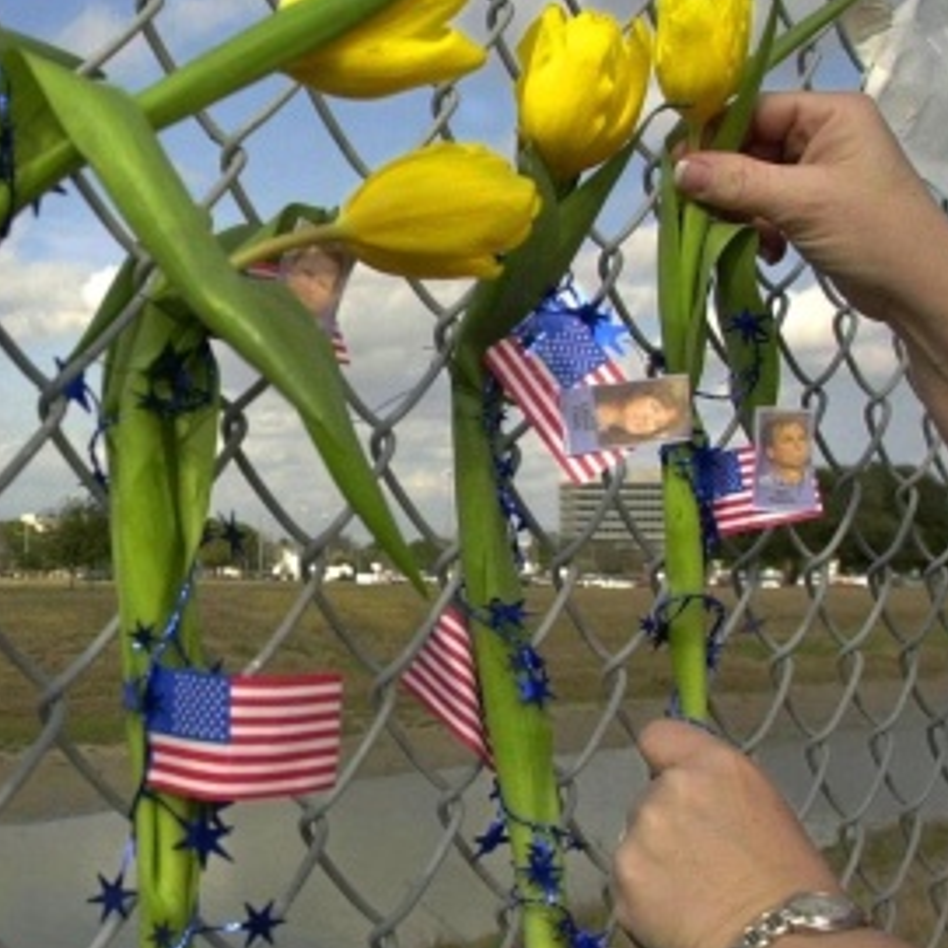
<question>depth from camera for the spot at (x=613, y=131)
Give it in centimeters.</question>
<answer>105.2 centimetres</answer>
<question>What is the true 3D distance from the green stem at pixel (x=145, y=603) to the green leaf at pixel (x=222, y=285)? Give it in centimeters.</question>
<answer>18.0 centimetres</answer>
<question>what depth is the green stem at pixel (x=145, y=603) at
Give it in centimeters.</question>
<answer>92.5 centimetres</answer>
